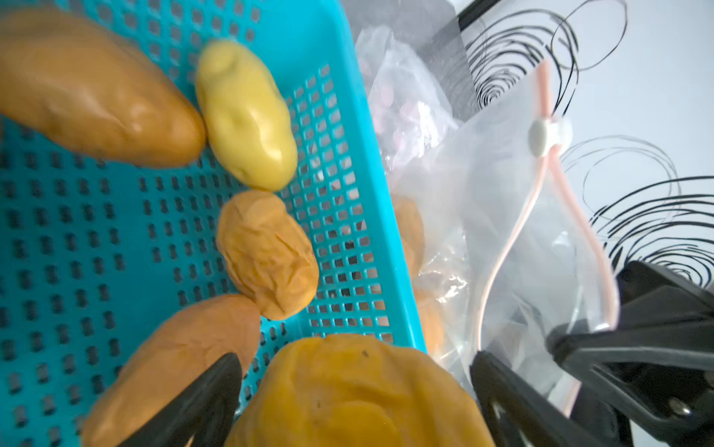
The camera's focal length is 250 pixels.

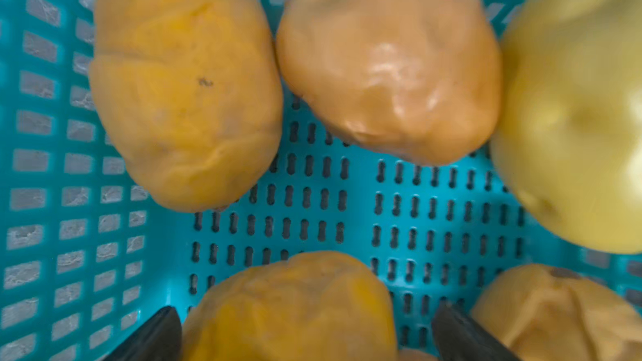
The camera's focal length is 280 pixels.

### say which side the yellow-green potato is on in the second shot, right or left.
Right

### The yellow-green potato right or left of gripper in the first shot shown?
Left

